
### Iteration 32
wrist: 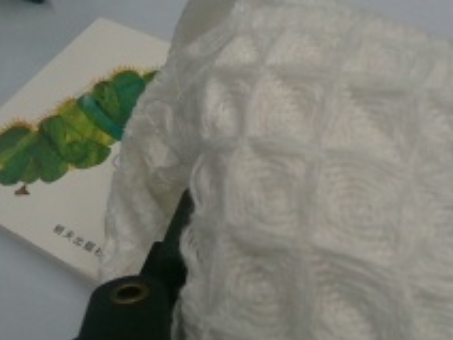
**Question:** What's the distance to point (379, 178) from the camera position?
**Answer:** The estimated depth of point (379, 178) from the camera is 2.7 inches.

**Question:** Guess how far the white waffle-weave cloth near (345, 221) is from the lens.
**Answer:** From the lens, the white waffle-weave cloth near (345, 221) is about 2.6 inches away.


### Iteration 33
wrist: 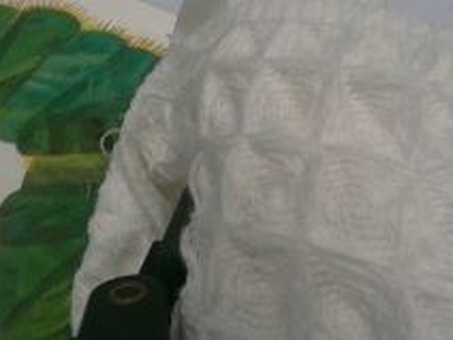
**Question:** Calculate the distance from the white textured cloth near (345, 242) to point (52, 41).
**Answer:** In the real scene, the white textured cloth near (345, 242) and point (52, 41) are separated by 4.5 inches, point to point.

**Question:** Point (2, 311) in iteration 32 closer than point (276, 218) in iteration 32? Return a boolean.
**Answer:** False

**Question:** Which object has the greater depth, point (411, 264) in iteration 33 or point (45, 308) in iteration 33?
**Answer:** Measured from the camera, the farther of point (411, 264) in iteration 33 and point (45, 308) in iteration 33 is point (45, 308) in iteration 33.


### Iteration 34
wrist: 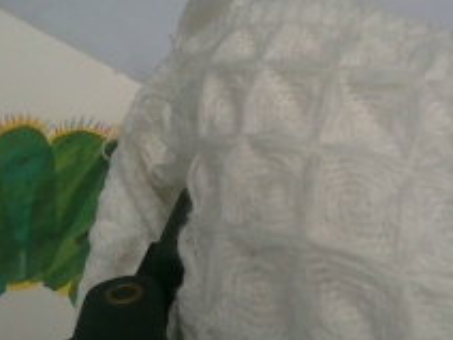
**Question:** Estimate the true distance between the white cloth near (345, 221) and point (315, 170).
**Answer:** The actual distance between the white cloth near (345, 221) and point (315, 170) is close to 0.4 inches.


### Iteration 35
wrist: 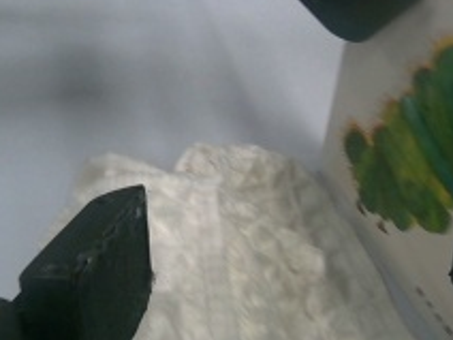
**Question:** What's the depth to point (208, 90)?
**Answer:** Point (208, 90) lies at roughly 9.7 inches from the camera.

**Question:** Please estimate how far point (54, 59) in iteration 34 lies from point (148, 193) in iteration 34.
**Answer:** Measured in 3D, the distance from point (54, 59) in iteration 34 to point (148, 193) in iteration 34 is 2.6 inches.

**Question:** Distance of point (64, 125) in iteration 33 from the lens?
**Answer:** Looking through the camera, point (64, 125) in iteration 33 is about 5.1 inches away.

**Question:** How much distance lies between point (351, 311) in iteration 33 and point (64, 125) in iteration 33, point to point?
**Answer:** The direct distance between point (351, 311) in iteration 33 and point (64, 125) in iteration 33 works out to 3.8 inches.

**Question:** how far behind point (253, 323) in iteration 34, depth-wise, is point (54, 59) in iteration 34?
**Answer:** Point (54, 59) in iteration 34 sits deeper in the scene than point (253, 323) in iteration 34, by 3.0 inches.

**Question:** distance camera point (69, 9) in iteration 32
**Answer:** The distance from the camera to point (69, 9) in iteration 32 comes out to 12.3 inches.

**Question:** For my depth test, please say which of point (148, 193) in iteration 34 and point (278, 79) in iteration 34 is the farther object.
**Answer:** From the camera's viewpoint, the farther of point (148, 193) in iteration 34 and point (278, 79) in iteration 34 is point (148, 193) in iteration 34.

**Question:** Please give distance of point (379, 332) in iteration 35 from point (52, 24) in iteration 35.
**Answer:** The distance from point (379, 332) in iteration 35 to point (52, 24) in iteration 35 is 9.7 inches.

